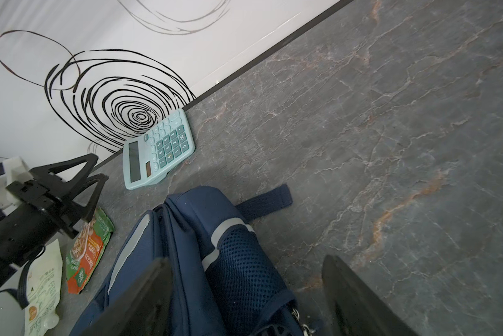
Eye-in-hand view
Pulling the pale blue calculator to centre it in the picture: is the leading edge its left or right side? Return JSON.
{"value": "right"}
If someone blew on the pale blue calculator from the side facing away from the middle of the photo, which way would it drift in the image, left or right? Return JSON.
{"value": "right"}
